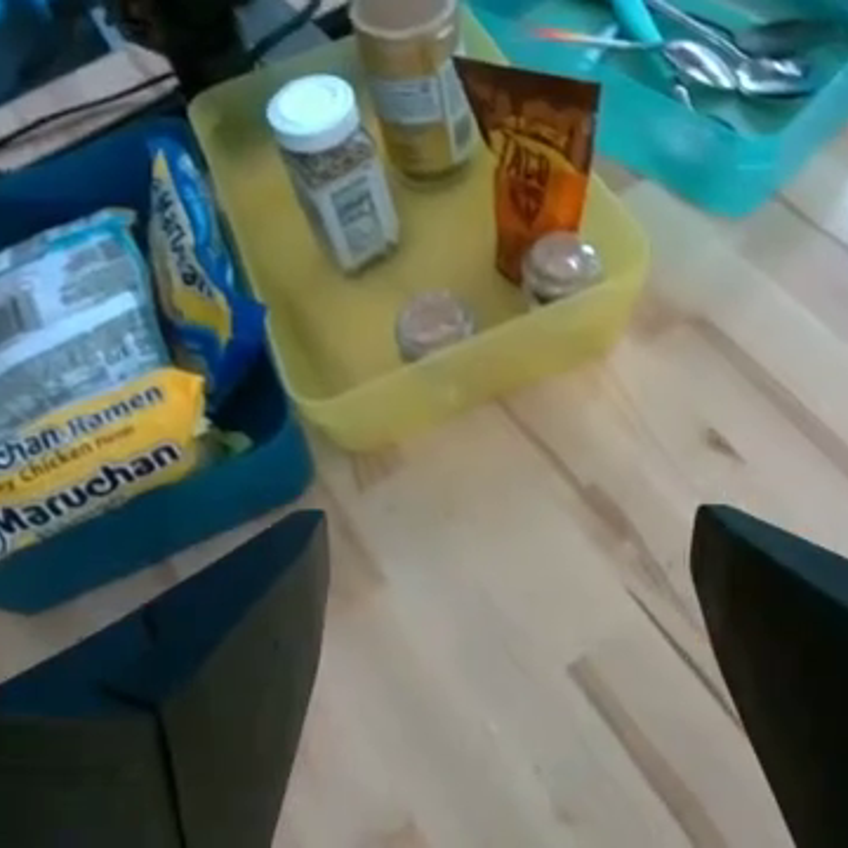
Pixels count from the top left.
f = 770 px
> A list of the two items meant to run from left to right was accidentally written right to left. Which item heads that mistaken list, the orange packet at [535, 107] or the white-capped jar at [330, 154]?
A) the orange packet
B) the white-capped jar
A
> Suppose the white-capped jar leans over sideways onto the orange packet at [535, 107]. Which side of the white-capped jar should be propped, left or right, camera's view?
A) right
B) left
A
